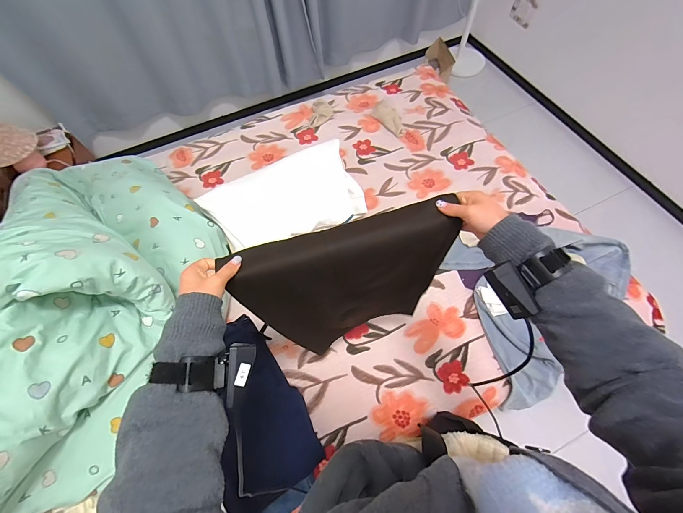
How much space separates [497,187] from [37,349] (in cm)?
149.0

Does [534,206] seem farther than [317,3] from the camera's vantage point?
No

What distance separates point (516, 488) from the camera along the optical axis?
0.663 feet

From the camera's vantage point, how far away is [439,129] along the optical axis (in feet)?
4.455

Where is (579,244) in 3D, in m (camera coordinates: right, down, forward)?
(0.825, -0.041, 1.071)

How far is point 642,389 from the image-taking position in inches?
11.30

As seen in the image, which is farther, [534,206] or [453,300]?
[534,206]

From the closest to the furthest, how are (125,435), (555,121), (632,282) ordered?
(125,435), (632,282), (555,121)

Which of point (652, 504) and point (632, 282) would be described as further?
point (632, 282)

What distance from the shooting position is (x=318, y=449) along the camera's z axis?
809mm

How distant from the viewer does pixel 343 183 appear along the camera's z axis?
1.099m

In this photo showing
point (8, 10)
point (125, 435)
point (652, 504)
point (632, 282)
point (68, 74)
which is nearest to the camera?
point (652, 504)

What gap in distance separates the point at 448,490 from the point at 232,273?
0.326 m

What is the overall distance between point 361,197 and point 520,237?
0.767 metres

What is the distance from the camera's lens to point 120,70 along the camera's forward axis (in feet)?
5.042

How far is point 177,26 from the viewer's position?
142.2 centimetres

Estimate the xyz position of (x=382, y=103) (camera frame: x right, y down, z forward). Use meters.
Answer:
(0.188, -0.706, 1.424)

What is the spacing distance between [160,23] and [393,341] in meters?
1.711

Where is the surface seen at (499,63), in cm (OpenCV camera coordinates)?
(105.4, -128.7, 206.6)

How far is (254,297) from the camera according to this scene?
475 millimetres

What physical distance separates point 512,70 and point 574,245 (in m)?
1.593

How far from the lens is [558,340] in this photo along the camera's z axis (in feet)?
1.181

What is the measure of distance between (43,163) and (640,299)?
98.42 inches
